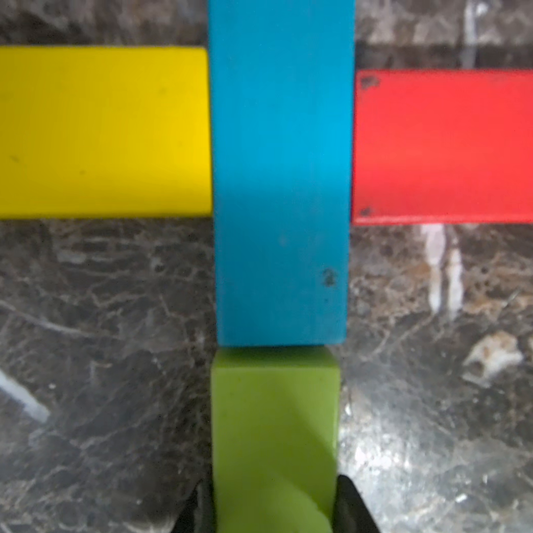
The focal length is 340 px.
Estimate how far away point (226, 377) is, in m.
0.08
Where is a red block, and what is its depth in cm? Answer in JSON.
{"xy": [490, 146], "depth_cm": 7.2}
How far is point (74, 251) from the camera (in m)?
0.09
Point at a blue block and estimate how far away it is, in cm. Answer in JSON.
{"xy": [281, 175], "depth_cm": 7.1}
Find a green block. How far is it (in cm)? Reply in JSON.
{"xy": [275, 404], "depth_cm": 8.1}
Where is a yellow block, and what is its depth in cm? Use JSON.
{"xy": [56, 133], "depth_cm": 6.9}
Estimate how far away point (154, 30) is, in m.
0.08
